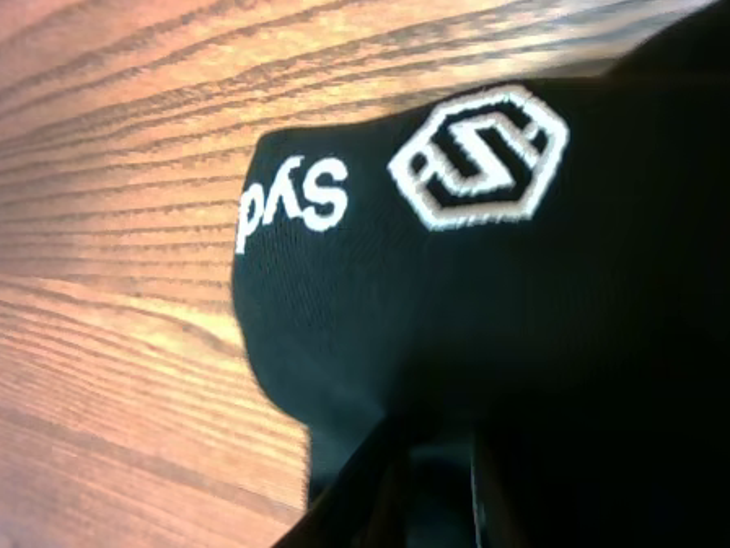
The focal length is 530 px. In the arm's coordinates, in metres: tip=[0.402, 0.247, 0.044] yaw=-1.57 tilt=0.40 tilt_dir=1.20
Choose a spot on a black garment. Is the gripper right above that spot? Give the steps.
Black garment: pixel (688, 336)
Spot straight below the gripper: (511, 330)
Gap right in the image ≈ 0.041 m
Gap up in the image ≈ 0.015 m
Image right, in the arm's axes = (cos(yaw), sin(yaw)) = (cos(-1.57), sin(-1.57)) = (0.001, -1.000)
Image up, in the arm's axes = (-sin(yaw), cos(yaw)) = (1.000, 0.001)
Move = gap right · image right + gap up · image up = 0.041 · (0.001, -1.000) + 0.015 · (1.000, 0.001) = (0.015, -0.041) m
New position = tip + move = (0.402, 0.247) + (0.015, -0.041) = (0.417, 0.206) m
Length of the move = √(0.015² + (-0.041)²) = 0.044 m
Lined up (within 0.02 m)? 0.044 ≥ 0.02, so no
